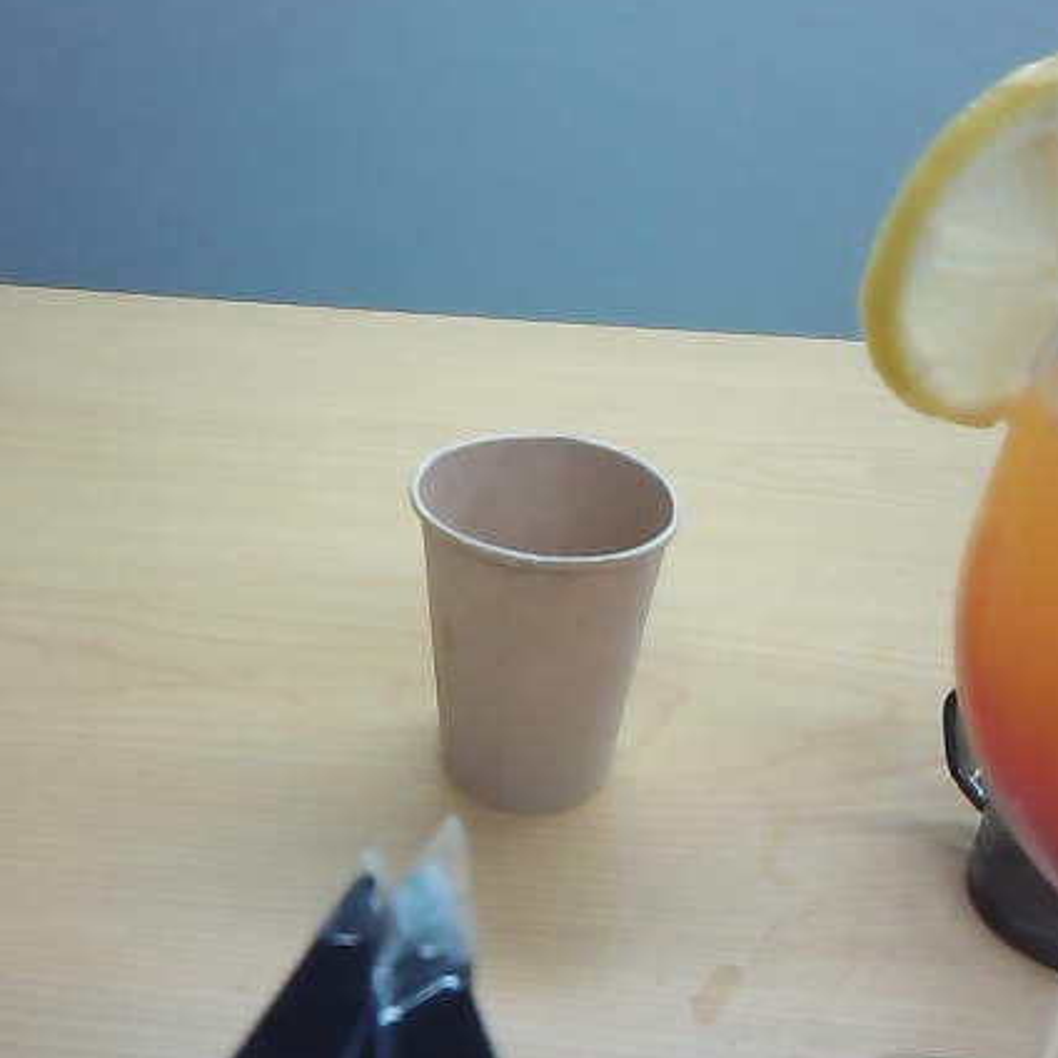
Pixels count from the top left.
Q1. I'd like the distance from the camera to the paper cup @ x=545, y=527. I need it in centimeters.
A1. Close to 34.9 centimeters.

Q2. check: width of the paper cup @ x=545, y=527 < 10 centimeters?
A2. yes

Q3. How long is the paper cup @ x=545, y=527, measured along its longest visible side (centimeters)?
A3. close to 10.9 centimeters

